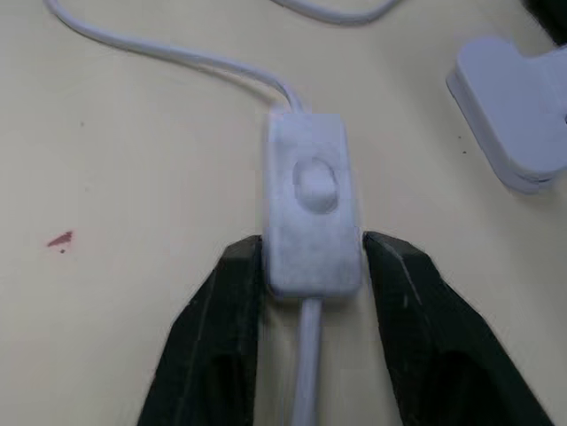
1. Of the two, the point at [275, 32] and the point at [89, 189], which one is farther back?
The more distant is the point at [275, 32].
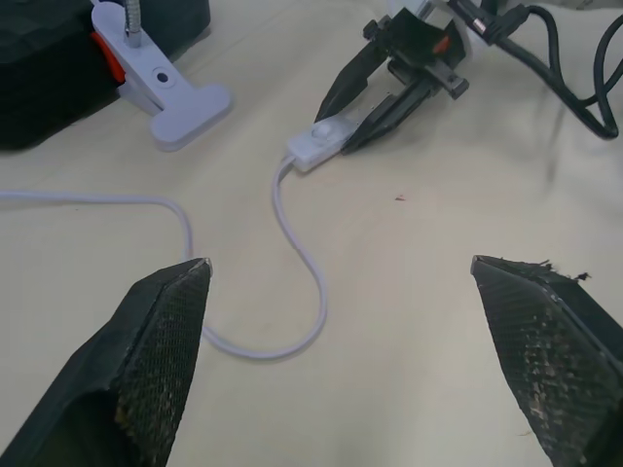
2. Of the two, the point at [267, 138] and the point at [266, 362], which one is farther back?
The more distant is the point at [267, 138].
